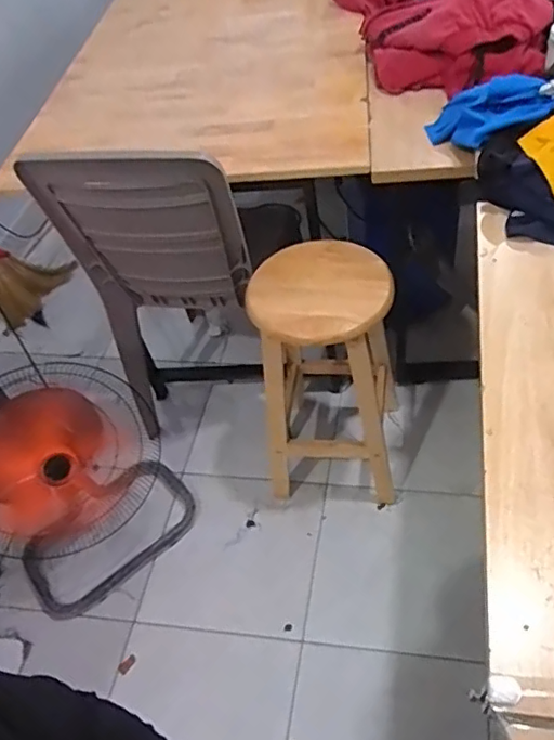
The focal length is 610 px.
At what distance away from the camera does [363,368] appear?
1349 mm

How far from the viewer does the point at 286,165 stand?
1.255 metres

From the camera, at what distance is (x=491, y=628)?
57.0cm

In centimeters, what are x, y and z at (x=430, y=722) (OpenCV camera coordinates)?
(31.8, 73.0, 122.9)

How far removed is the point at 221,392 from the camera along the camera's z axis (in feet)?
6.384

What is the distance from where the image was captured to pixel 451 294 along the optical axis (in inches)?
66.74

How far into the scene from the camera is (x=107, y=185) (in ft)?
3.945

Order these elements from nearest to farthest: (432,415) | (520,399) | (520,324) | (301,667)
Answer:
(520,399)
(520,324)
(301,667)
(432,415)

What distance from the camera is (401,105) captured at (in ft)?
4.544

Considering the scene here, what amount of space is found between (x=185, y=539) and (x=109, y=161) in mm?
943

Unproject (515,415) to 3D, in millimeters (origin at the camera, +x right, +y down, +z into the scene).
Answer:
(294, 56, 728)

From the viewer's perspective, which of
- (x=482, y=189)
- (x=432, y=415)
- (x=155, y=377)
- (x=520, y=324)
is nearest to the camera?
(x=520, y=324)

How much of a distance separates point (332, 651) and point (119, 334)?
943 mm

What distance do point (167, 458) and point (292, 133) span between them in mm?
955

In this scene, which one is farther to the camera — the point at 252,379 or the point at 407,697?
the point at 252,379

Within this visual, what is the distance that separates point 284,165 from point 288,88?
39.8 centimetres

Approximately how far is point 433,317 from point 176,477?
0.858 meters

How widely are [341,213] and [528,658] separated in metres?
1.589

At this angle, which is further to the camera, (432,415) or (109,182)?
(432,415)

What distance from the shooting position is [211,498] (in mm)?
1692

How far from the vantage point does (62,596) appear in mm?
1574

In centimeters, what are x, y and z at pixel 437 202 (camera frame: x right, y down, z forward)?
(41.1, -42.8, 153.1)

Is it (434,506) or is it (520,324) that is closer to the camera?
(520,324)
